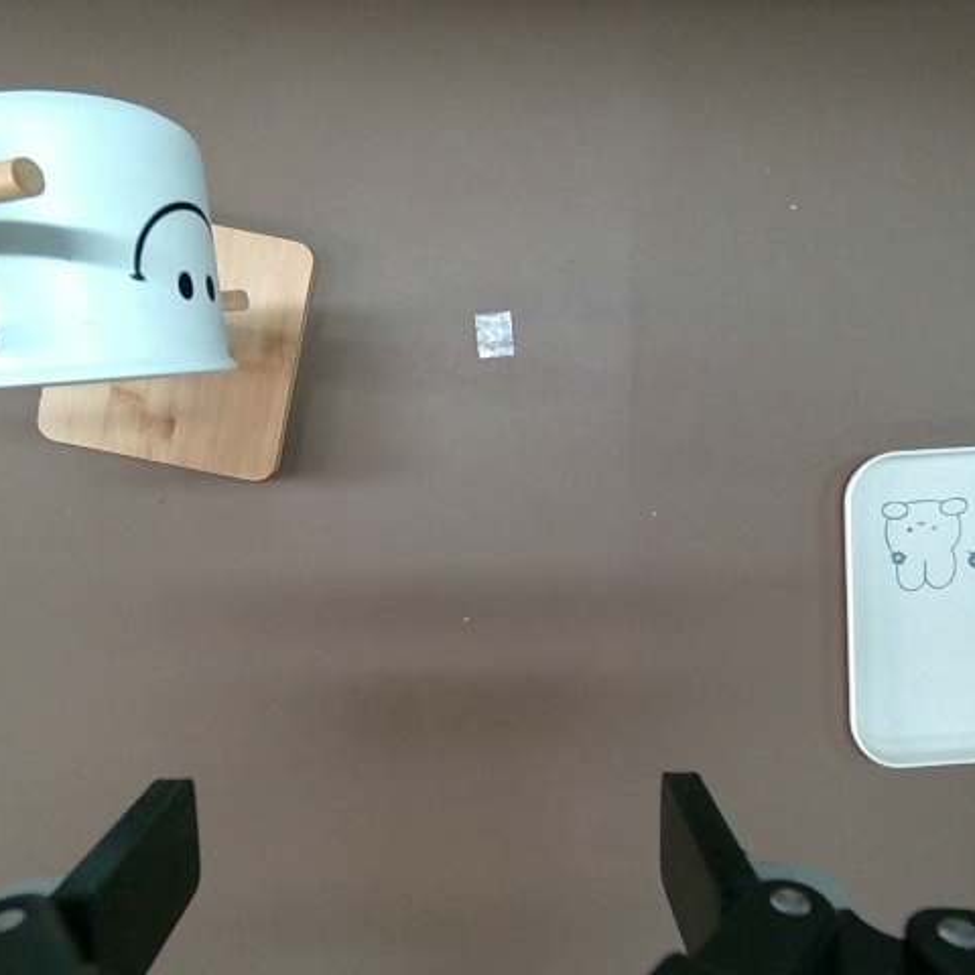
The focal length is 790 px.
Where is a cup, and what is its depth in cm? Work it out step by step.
Pixel: (82, 283)
Edge pixels: (11, 92), (37, 384)
Span in the image = √((37 − 11)² + (384 − 92)²) = 293 px
Real span ≈ 8.6 cm
Depth = focal length × real span ÷ span in the image = 790 × 8.6 ÷ 293 = 23.2 cm
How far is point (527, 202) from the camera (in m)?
0.520
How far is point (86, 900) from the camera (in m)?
0.113
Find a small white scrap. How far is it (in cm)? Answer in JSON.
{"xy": [492, 323], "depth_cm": 52.6}
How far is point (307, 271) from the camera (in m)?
0.510
